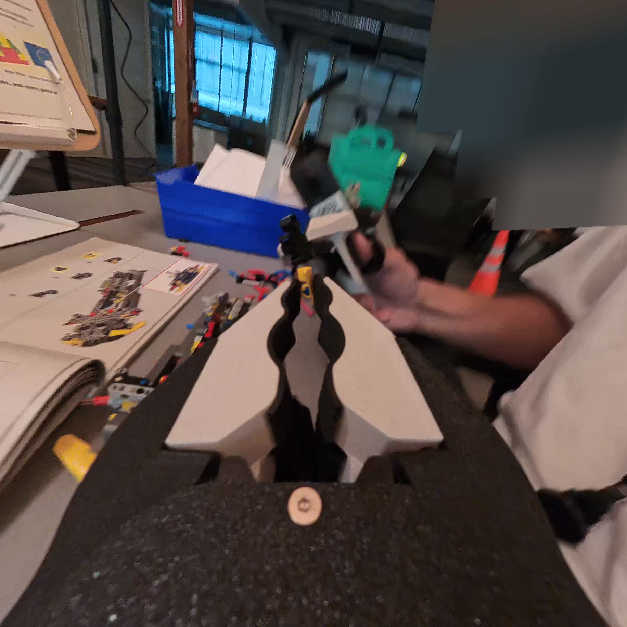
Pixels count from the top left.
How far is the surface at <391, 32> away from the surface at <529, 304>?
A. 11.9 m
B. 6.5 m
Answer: B
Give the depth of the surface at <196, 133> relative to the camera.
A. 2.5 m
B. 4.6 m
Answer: B
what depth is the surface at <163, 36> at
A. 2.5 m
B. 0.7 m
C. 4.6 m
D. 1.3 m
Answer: C
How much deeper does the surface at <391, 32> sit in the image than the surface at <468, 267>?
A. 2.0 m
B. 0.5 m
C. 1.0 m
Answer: C
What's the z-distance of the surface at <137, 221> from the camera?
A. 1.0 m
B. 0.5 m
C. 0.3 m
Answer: B
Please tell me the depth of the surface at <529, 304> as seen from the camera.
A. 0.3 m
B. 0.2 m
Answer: A
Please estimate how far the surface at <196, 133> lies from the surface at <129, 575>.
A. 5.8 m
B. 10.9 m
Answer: A
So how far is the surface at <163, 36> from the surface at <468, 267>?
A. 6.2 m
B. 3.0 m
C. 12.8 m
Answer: A
